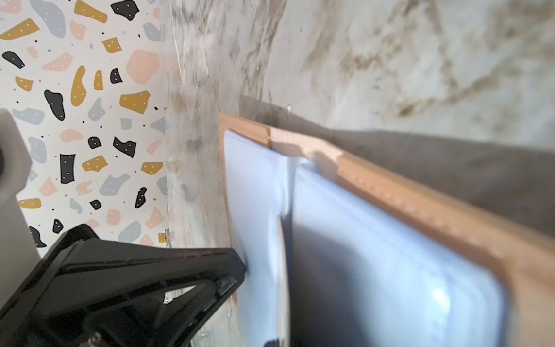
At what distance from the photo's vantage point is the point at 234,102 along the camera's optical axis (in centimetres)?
17.8

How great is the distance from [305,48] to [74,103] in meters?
0.622

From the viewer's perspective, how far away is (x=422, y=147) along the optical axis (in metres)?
0.063

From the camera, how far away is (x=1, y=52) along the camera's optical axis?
0.543 m

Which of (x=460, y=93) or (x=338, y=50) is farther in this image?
(x=338, y=50)

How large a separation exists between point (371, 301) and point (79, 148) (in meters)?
0.671

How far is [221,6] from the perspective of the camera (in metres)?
0.193

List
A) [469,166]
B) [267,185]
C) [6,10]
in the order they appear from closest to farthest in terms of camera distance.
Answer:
[469,166], [267,185], [6,10]

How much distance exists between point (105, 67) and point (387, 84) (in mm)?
645

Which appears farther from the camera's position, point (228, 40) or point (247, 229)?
point (228, 40)

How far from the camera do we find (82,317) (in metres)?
0.135

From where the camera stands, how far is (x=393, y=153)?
7.1 centimetres

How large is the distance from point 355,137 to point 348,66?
0.67 inches

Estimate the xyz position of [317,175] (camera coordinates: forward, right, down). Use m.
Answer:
(0.088, 0.011, 0.001)

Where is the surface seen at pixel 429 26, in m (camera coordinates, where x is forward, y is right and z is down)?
(0.060, 0.028, -0.026)

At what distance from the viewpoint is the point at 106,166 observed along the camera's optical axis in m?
0.636

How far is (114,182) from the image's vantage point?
648mm

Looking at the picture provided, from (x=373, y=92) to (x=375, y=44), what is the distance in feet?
0.033

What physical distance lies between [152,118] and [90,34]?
6.56 inches

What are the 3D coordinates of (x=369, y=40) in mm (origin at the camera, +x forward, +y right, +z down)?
(75, 21, -29)

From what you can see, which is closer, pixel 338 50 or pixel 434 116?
pixel 434 116

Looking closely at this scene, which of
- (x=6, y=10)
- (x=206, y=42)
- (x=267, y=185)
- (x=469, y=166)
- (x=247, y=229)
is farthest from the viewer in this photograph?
(x=6, y=10)

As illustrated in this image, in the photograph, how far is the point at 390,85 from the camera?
7.0 cm
